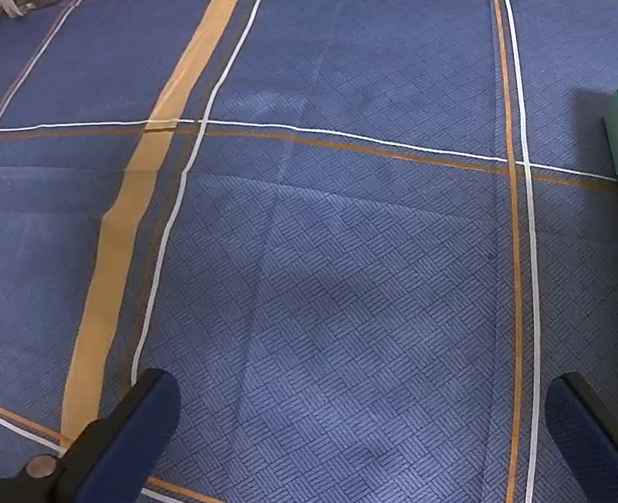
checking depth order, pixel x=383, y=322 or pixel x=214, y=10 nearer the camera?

pixel x=383, y=322

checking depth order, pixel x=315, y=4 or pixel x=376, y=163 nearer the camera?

pixel x=376, y=163

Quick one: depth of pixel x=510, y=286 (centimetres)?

20.6 cm

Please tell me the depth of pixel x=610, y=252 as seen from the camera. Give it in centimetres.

20.3 cm

